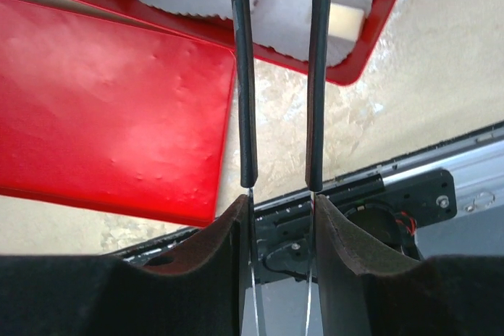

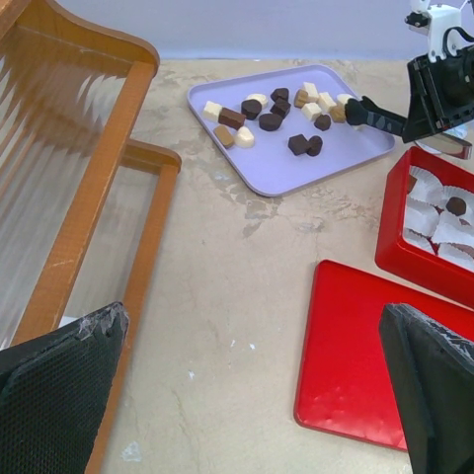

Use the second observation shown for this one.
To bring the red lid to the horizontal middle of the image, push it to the left.
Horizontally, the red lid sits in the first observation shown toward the left.
